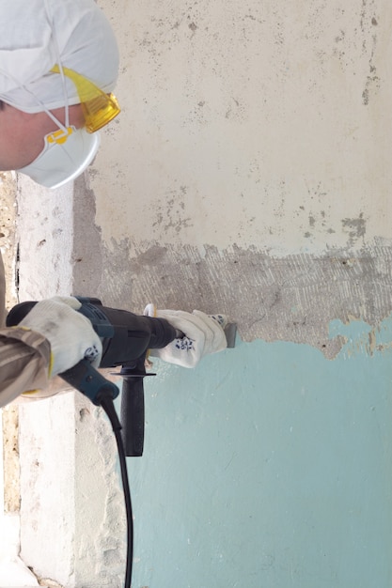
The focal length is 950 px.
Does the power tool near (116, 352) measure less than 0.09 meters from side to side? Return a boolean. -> False
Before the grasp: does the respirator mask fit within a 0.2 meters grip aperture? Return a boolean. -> True
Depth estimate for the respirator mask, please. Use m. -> Its depth is about 1.41 meters.
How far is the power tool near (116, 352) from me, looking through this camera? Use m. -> Around 1.42 meters.
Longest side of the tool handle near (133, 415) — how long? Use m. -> I'd say 0.13 meters.
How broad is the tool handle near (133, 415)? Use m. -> That'd be about 0.04 meters.
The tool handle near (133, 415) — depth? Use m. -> Maybe 1.57 meters.
